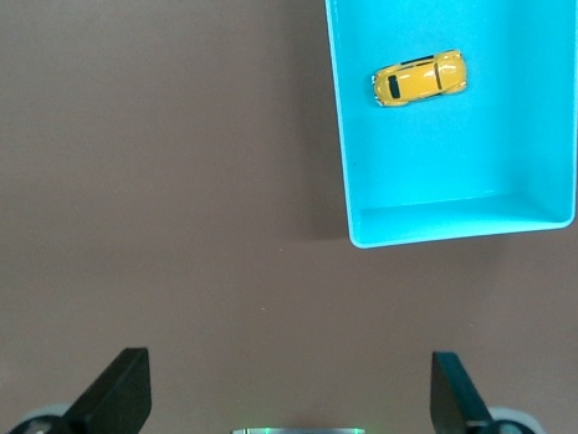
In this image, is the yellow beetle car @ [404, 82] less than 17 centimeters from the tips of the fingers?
No
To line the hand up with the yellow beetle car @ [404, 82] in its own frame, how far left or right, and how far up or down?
10.2 centimeters right, then 13.2 centimeters up
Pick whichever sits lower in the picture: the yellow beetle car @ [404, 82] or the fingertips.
The fingertips
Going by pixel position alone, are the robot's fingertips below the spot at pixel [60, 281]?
Yes
